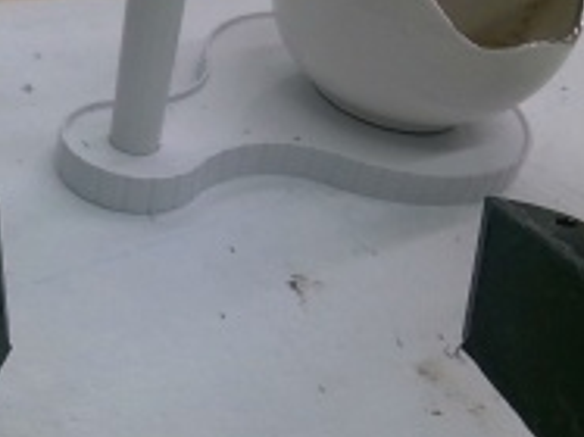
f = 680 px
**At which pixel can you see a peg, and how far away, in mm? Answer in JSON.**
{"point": [160, 1], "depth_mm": 221}

